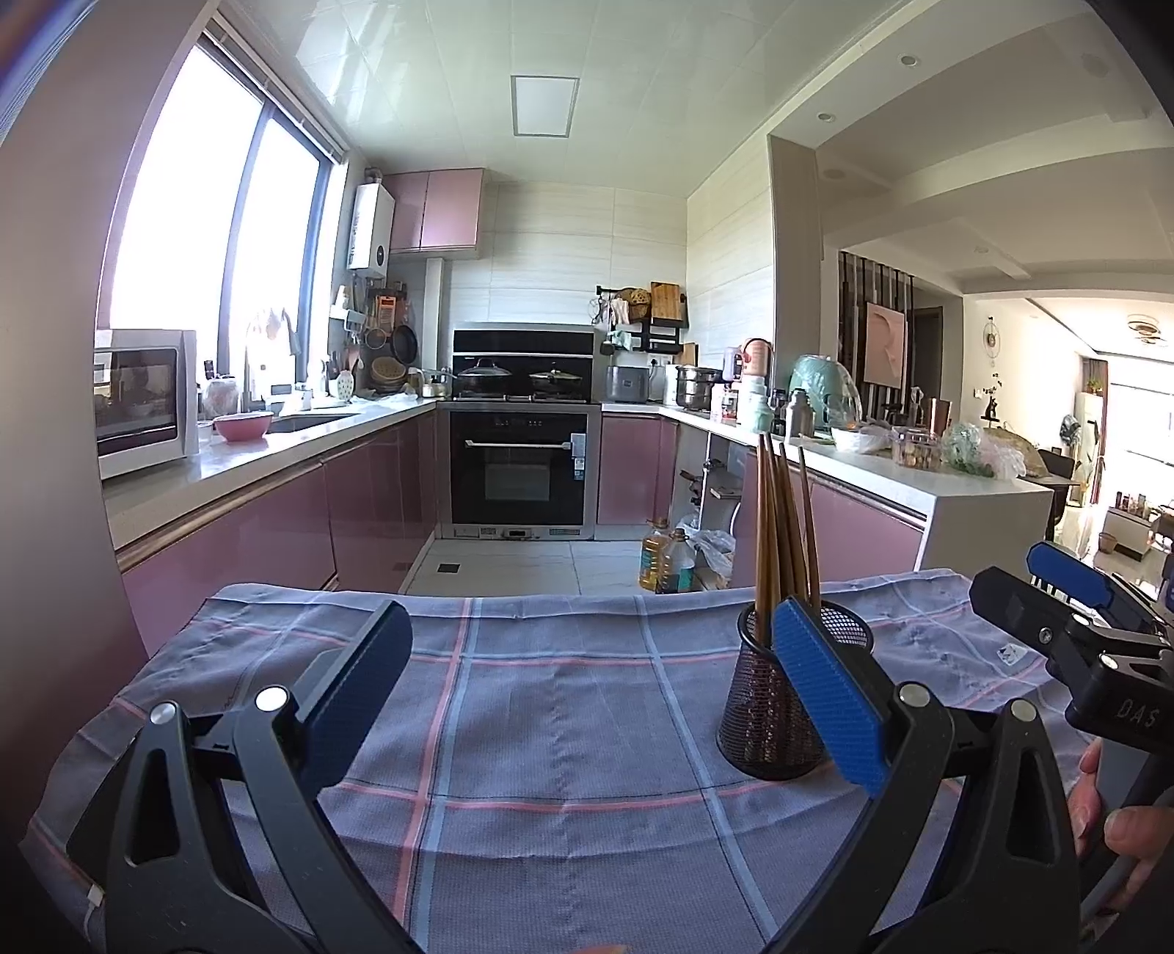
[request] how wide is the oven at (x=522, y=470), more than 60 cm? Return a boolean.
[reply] True
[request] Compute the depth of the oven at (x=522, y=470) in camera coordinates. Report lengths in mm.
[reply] 2498 mm
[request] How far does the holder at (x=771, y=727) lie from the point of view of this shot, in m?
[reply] 0.229 m
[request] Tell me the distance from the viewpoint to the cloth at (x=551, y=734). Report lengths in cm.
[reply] 27.3 cm
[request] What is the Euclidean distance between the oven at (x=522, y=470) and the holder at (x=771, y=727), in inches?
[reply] 91.7 in
